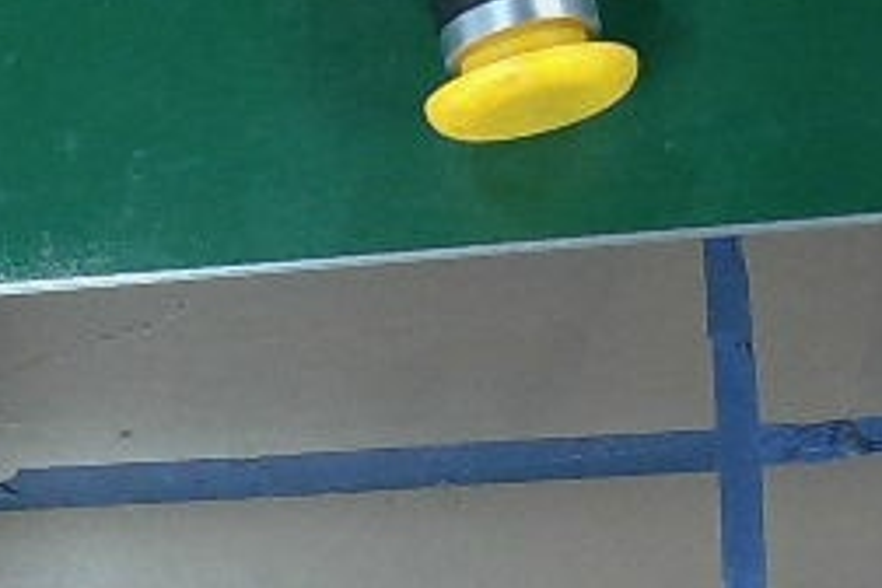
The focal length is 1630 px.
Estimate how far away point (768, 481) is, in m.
0.381
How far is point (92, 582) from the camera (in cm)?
39.7
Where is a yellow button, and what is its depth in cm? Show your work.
Position in the image: (516, 89)
Edge pixels: (425, 113), (633, 51)
Size in the image = sqrt((633 - 425)**2 + (113 - 51)**2) = 217 px
Real size ~ 3.8 cm
Depth = focal length * real size / size in the image = 1630 * 3.8 / 217 = 28.5 cm
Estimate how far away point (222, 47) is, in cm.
31.5
